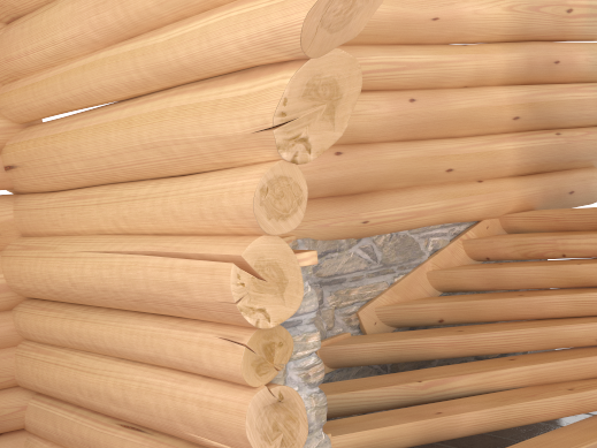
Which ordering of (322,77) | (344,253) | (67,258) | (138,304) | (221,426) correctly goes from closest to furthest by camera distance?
1. (322,77)
2. (221,426)
3. (138,304)
4. (67,258)
5. (344,253)

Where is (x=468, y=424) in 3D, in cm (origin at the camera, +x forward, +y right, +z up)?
(600, 98, -116)

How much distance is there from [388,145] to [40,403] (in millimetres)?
3130

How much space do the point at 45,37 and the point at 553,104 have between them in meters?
3.98

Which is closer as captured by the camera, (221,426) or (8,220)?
(221,426)

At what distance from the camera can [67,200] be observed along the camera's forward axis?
22.0 ft

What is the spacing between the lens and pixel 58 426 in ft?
22.9

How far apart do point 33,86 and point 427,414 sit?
3.34 m

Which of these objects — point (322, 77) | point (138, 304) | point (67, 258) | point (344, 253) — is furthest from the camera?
point (344, 253)

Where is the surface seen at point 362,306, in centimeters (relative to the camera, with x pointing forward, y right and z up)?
(715, 44, -58)

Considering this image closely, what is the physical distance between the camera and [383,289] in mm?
7273

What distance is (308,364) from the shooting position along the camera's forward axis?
528 cm

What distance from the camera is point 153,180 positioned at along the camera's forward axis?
19.4 feet

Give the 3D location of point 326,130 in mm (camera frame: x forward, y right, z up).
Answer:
(4923, 129, 446)

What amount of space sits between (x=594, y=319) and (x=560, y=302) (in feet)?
0.79

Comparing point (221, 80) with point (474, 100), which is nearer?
point (221, 80)

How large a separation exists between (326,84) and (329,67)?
0.28 feet

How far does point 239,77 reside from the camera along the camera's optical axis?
16.5 feet

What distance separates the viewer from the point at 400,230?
24.2 feet

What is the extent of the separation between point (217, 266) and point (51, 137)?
2.19m

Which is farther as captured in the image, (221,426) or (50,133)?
(50,133)

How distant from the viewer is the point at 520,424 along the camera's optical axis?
627 centimetres

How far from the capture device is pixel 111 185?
249 inches
